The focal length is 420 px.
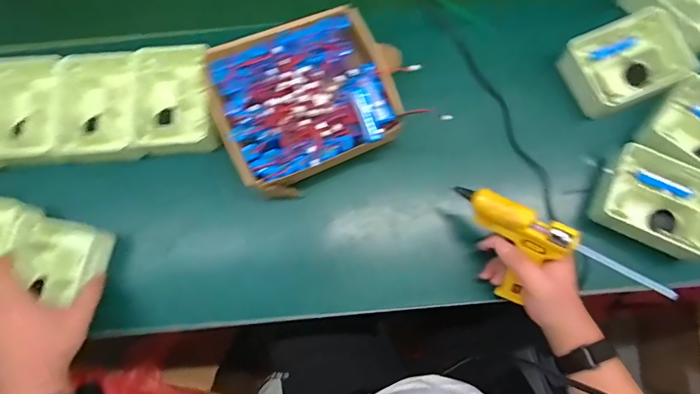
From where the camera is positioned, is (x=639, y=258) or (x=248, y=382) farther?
(x=248, y=382)

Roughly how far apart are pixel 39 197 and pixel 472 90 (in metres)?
0.644

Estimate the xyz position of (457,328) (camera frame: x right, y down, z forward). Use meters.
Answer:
(0.160, 0.195, 0.611)

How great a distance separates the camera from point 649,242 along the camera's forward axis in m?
0.523

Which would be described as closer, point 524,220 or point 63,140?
point 524,220

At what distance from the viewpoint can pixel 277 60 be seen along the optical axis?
1.812 feet

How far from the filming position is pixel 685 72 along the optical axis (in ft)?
1.775

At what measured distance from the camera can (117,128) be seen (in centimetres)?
60.8

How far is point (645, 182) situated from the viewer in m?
0.541

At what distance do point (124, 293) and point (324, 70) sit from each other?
16.04 inches

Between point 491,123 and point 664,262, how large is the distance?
306mm

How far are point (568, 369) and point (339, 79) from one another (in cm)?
44.0

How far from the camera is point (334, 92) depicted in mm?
531

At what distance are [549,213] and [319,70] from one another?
0.366 metres

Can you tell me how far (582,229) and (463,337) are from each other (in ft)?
0.754

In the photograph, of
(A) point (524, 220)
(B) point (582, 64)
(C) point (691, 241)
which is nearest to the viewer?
(A) point (524, 220)

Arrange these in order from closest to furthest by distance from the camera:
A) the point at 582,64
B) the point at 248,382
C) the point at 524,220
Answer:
the point at 524,220
the point at 582,64
the point at 248,382

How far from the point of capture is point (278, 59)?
21.76 inches

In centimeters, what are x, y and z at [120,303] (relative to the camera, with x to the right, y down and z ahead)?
(-31.0, 14.5, 57.8)

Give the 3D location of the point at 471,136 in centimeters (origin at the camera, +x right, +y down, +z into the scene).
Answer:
(17.4, -8.6, 58.6)

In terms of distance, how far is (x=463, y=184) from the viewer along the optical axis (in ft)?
1.959

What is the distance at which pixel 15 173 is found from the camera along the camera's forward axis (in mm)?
630
